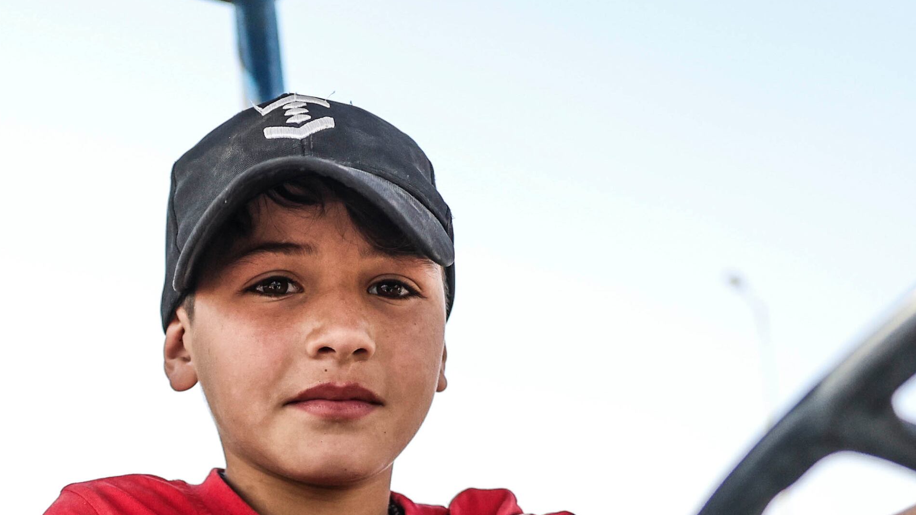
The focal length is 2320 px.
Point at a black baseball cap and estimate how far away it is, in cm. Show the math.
Position in the image: (292, 157)
Opposite edges: (172, 190), (429, 166)
Size in the image = √((429 − 172)² + (190 − 166)²) = 258 px
True size ≈ 16.7 cm
Distance = focal length × true size ÷ size in the image = 2320 × 16.7 ÷ 258 = 150.2 cm
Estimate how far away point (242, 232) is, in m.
1.504
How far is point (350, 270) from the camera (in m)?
1.495
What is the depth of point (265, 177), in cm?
147.0
